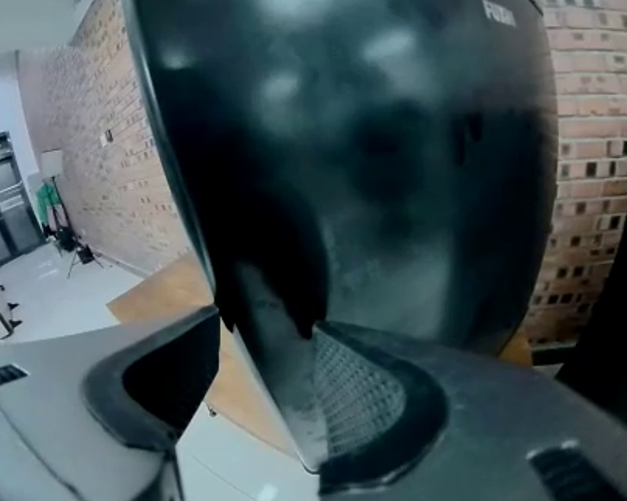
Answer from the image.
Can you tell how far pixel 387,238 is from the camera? 10.7 cm
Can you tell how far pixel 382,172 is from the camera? 9.4 cm
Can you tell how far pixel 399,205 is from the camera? 10.3 cm
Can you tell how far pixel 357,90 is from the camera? 7.6 cm
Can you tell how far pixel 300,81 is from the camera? 6.8 cm
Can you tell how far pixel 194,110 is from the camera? 6.2 cm
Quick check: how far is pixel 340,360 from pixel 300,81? 10.1 cm
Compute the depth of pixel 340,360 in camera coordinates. 8.6 cm
